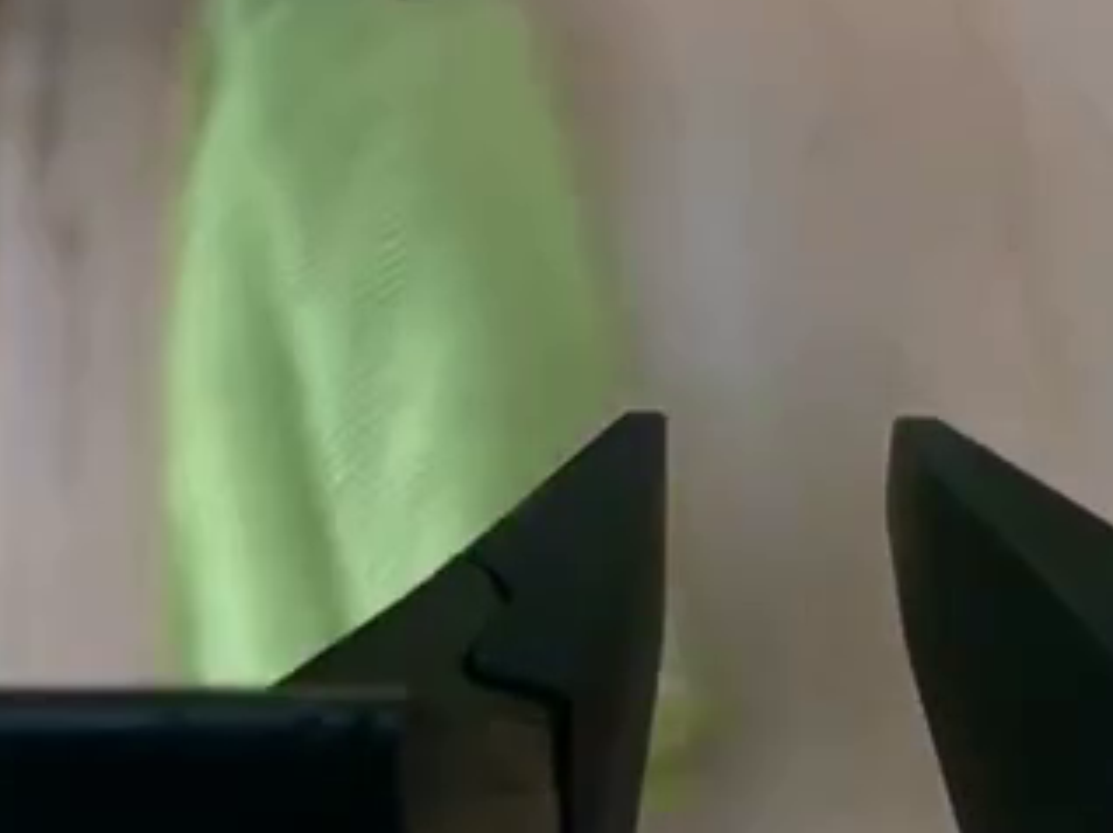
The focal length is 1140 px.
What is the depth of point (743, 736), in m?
0.165
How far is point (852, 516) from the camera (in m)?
0.173
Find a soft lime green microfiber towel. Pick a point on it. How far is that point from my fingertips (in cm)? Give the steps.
Where the fingertips would meet: at (800, 474), depth ≈ 11.0 cm
Soft lime green microfiber towel: at (393, 369), depth ≈ 17.2 cm
Ahead = object depth − fingertip depth = 17.2 − 11.0 = 6.2 cm
Right of the fingertips ≈ -5.6 cm
Down from the fingertips ≈ -0.5 cm
Distance = √(ahead² + right² + down²) = √(6.2² + (-5.6)² + (-0.5)²) = 8.4 cm
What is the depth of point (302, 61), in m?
0.189
